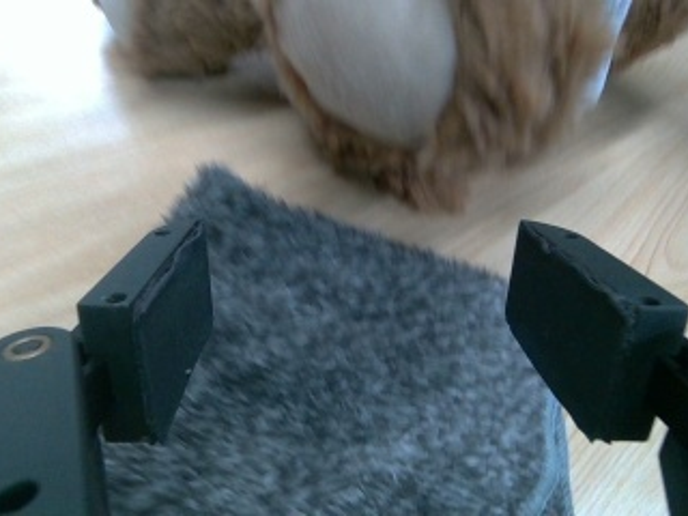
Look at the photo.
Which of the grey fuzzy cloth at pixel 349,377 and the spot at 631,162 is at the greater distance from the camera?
The spot at 631,162 sits farther back.
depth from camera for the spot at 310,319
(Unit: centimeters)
It's 15.0 centimeters away.
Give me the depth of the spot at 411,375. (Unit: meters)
That's 0.146 meters.
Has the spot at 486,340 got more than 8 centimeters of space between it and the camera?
Yes
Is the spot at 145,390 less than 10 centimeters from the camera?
Yes
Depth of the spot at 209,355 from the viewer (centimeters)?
It's 13.4 centimeters away.
